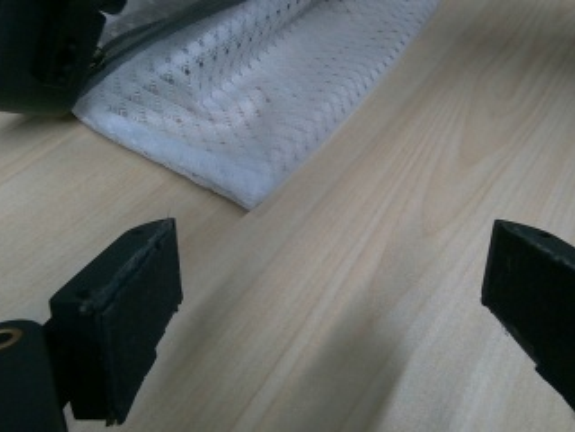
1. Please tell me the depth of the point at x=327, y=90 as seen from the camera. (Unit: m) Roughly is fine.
0.17
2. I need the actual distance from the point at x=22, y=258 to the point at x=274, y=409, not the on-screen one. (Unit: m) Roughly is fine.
0.09
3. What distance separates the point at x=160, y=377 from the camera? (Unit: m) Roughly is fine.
0.11
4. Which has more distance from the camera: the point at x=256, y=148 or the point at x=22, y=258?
point at x=256, y=148
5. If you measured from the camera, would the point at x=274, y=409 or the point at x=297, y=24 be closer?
point at x=274, y=409
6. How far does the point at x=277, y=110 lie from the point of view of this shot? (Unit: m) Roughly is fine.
0.16
